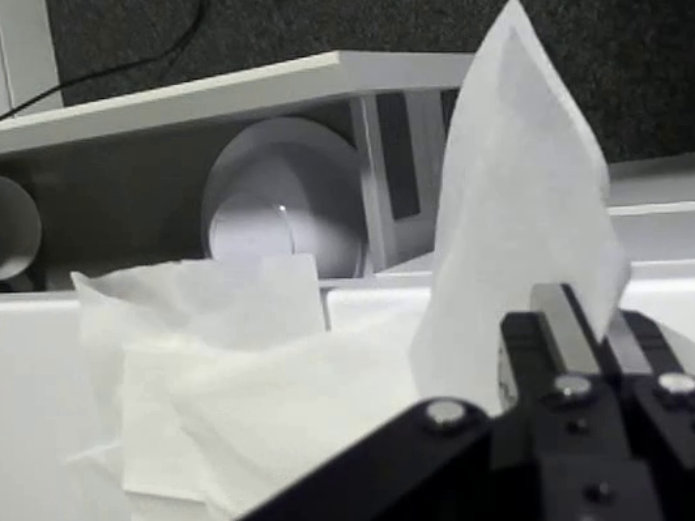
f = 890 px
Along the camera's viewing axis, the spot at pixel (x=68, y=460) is 50 cm out.
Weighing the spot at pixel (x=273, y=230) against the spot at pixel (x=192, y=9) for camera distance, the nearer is the spot at pixel (x=273, y=230).
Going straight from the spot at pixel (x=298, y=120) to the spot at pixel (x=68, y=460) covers 26 cm.
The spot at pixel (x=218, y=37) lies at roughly 155 cm from the camera.
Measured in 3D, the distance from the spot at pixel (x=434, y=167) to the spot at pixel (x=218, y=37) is 108 cm.
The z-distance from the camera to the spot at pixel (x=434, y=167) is 55 cm.
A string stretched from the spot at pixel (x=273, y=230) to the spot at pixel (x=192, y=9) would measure 108 cm.
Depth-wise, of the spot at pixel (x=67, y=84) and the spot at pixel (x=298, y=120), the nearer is the spot at pixel (x=298, y=120).
